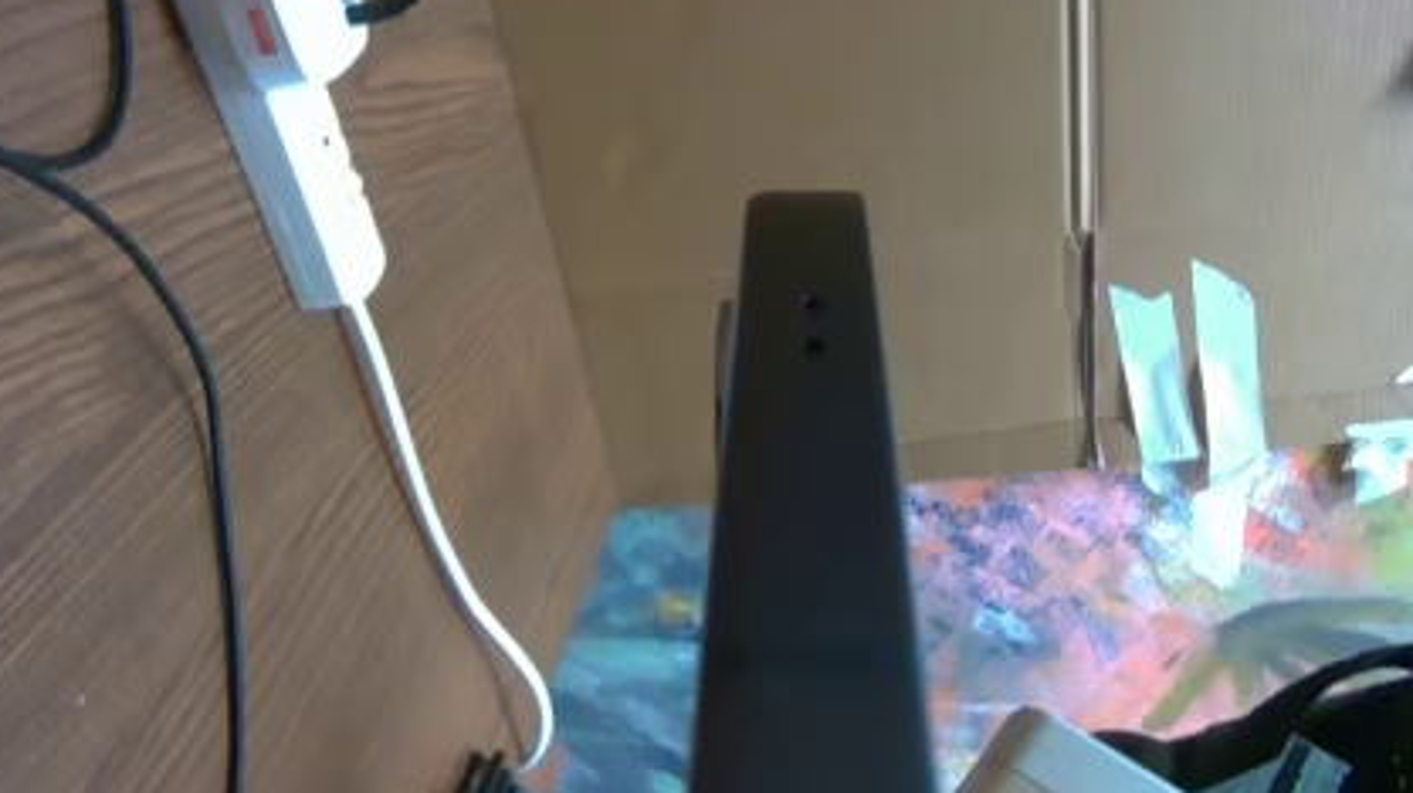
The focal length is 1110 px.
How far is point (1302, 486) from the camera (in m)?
1.010
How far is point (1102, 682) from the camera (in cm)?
113.3
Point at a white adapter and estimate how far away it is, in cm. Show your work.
Pixel: (262, 1)
Edges: (223, 114), (355, 60)
Apparent size = √((355 − 223)² + (114 − 60)²) = 143 px
Physical size ≈ 6.2 cm
Distance from the camera = focal length × physical size / apparent size = 1110 × 6.2 / 143 = 48.1 cm
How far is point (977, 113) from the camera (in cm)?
86.0
